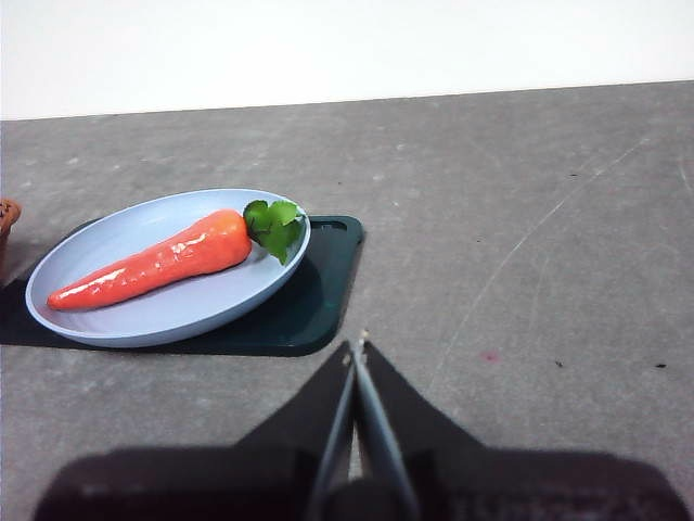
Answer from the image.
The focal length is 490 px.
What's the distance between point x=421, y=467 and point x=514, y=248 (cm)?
32.5 centimeters.
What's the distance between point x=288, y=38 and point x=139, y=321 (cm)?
51.5 centimeters.
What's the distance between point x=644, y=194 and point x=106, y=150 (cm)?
62.6 centimeters.
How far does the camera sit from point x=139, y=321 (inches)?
12.9 inches.
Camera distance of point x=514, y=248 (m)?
0.367 meters.
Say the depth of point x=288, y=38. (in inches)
27.4 inches.
